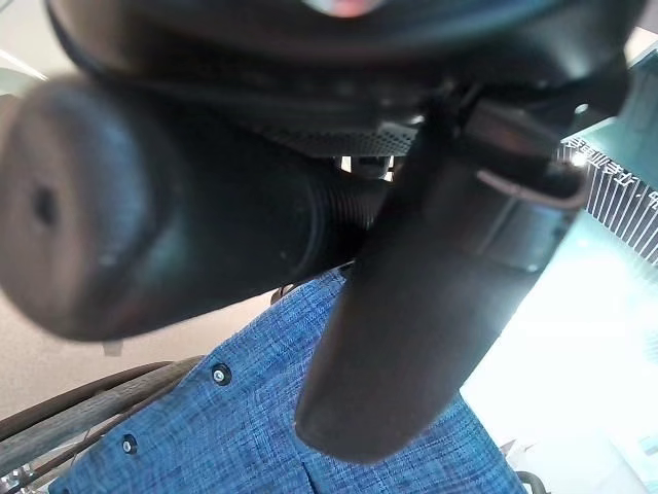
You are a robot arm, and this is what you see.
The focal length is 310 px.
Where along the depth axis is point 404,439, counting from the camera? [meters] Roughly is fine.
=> Roughly 0.08 m.
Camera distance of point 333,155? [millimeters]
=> Roughly 85 mm.
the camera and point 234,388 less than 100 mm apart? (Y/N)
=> N.
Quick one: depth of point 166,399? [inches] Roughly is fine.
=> Roughly 10 in.
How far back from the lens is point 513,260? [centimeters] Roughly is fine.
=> Roughly 6 cm.
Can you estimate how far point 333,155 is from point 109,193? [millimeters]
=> Roughly 55 mm.
